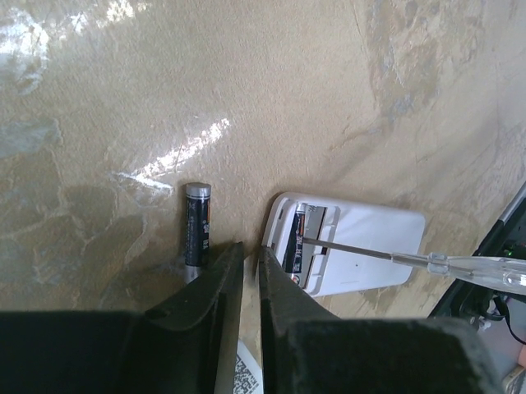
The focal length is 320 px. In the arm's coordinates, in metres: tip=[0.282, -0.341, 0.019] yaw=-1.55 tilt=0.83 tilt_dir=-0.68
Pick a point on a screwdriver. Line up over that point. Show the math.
Screwdriver: at (503, 274)
Spot straight below the gripper: (250, 252)
Gap right in the picture ≈ 0.062 m
Gap up in the picture ≈ 0.004 m
Picture right, in the arm's axes = (cos(yaw), sin(yaw)) = (cos(-1.55), sin(-1.55)) = (0.021, -1.000)
Picture up, in the arm's axes = (-sin(yaw), cos(yaw)) = (1.000, 0.021)
Move = gap right × picture right + gap up × picture up = 0.062 × (0.021, -1.000) + 0.004 × (1.000, 0.021) = (0.005, -0.062) m
New position = tip + move = (0.282, -0.341) + (0.005, -0.062) = (0.287, -0.403) m
Distance to move = √(0.005² + (-0.062)²) = 0.062 m
Lined up to begin with (within 0.02 m)? 0.062 ≥ 0.02, so no
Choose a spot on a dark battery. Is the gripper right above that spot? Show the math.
Dark battery: at (198, 192)
Spot straight below the gripper: (250, 252)
Gap right in the picture ≈ -0.025 m
Gap up in the picture ≈ 0.033 m
Picture right, in the arm's axes = (cos(yaw), sin(yaw)) = (cos(-1.55), sin(-1.55)) = (0.021, -1.000)
Picture up, in the arm's axes = (-sin(yaw), cos(yaw)) = (1.000, 0.021)
Move = gap right × picture right + gap up × picture up = -0.025 × (0.021, -1.000) + 0.033 × (1.000, 0.021) = (0.032, 0.026) m
New position = tip + move = (0.282, -0.341) + (0.032, 0.026) = (0.314, -0.315) m
Distance to move = √(0.032² + 0.026²) = 0.041 m
Lined up (within 0.02 m)? 0.041 ≥ 0.02, so no
